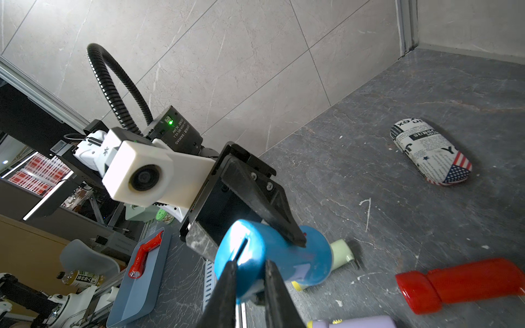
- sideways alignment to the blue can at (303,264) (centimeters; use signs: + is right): +3
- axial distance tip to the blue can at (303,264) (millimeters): 20
